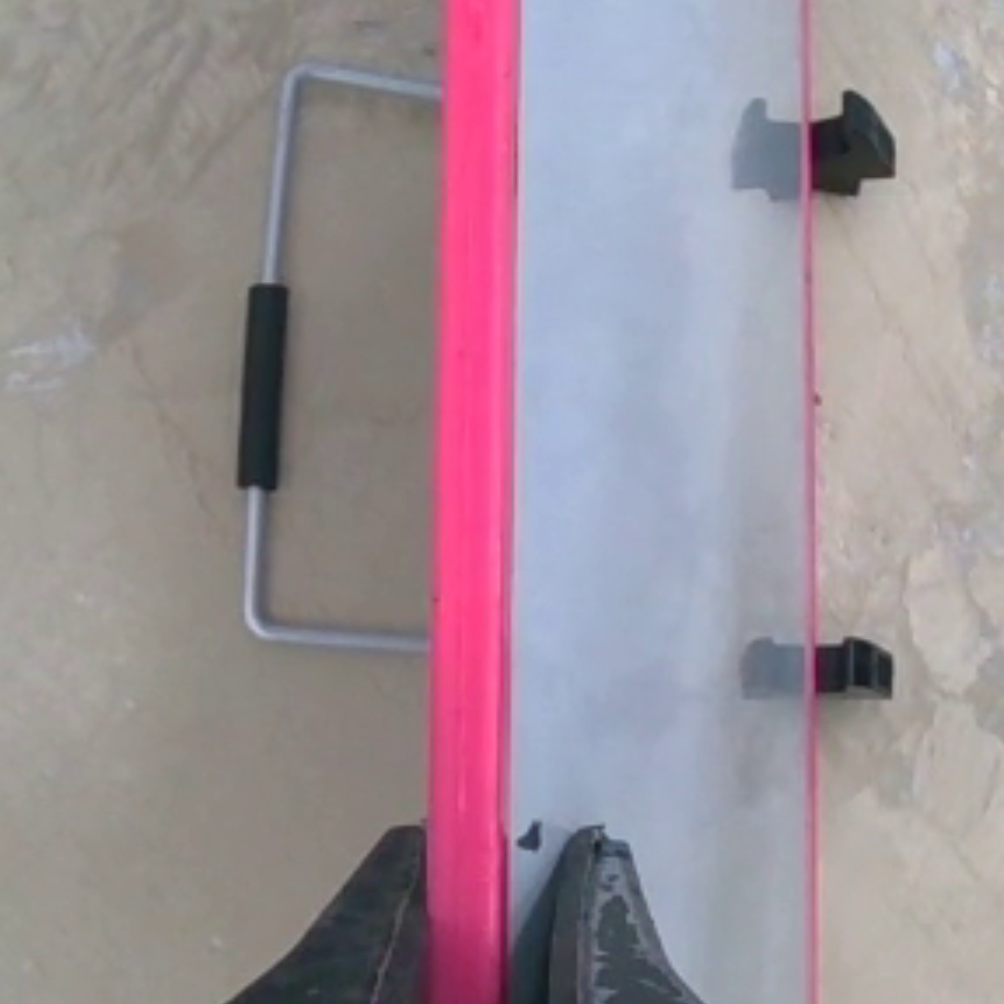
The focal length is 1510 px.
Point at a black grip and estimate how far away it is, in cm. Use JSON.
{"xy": [267, 344], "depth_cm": 38.1}
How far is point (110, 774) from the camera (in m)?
0.363
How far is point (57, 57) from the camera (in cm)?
37.7
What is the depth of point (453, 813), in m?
0.115
